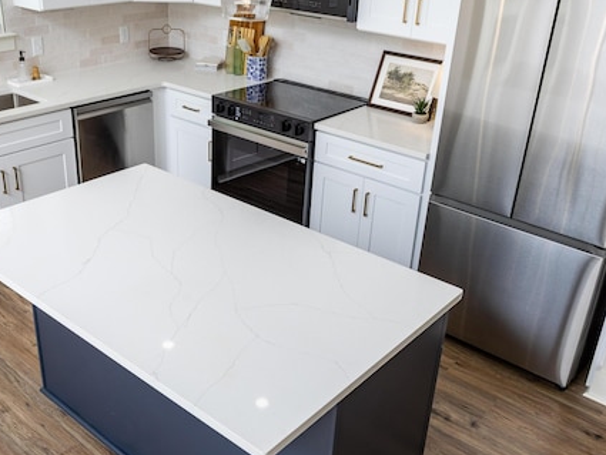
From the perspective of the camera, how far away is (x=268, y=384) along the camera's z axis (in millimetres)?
1577

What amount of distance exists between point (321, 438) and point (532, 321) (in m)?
1.53

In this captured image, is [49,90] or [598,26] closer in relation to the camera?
[598,26]

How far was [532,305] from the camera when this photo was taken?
293 centimetres

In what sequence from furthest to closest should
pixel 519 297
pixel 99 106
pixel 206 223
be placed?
pixel 99 106 → pixel 519 297 → pixel 206 223

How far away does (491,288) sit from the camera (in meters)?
3.03

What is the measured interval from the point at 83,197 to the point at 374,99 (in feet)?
6.11

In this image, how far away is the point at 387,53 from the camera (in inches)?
146

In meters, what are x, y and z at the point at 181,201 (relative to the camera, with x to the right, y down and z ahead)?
(-0.46, -0.10, 2.50)

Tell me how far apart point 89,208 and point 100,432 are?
859 mm

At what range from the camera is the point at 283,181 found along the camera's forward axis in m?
3.68

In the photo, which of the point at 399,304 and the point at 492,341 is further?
the point at 492,341

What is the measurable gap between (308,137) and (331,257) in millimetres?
1384

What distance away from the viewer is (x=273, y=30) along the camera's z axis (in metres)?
4.17

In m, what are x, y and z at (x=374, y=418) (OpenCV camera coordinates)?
(0.20, 0.54, 1.92)

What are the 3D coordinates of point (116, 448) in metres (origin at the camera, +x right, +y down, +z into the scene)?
(-0.69, 0.82, 2.47)

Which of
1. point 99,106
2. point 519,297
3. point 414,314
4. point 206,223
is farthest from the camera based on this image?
point 99,106

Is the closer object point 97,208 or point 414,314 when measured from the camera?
point 414,314

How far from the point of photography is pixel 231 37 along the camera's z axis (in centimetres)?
424

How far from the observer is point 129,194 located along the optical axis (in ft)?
8.30

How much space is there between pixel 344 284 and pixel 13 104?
273 cm

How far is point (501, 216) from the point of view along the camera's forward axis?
2.90 metres

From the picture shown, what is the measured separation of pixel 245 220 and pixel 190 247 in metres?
0.28
